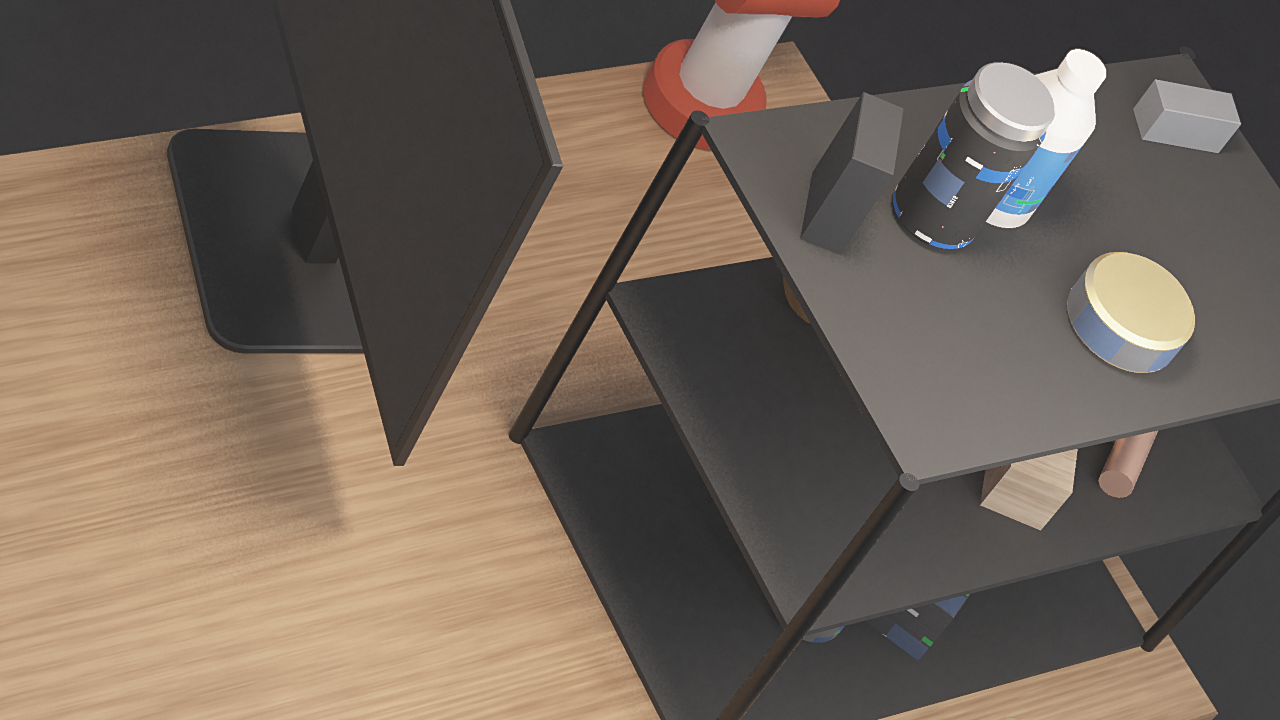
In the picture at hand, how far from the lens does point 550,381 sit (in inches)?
87.20

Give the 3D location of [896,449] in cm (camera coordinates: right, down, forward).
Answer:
(16.6, 5.8, 188.0)

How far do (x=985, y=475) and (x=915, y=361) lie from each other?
252mm

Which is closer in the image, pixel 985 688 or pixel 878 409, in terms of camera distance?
pixel 878 409

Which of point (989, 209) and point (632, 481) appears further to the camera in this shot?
point (632, 481)

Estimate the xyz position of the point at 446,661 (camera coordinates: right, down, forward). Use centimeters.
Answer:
(-14.2, 22.1, 212.7)

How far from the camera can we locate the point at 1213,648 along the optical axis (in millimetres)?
3363

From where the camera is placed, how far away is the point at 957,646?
7.567ft

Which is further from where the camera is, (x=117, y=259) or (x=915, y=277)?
(x=117, y=259)

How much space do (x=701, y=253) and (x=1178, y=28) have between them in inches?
69.48

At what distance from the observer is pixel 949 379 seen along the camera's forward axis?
1.936 meters

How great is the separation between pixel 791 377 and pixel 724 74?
44.4 centimetres

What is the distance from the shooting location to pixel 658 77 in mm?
2540

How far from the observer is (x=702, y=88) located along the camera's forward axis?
2.528 meters

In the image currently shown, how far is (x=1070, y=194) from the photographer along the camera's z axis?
209.5 centimetres

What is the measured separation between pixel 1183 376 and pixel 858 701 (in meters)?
0.391

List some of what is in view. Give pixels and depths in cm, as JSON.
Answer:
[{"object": "can", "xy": [1131, 312], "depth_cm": 198.9}]

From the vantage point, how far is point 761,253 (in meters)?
2.503
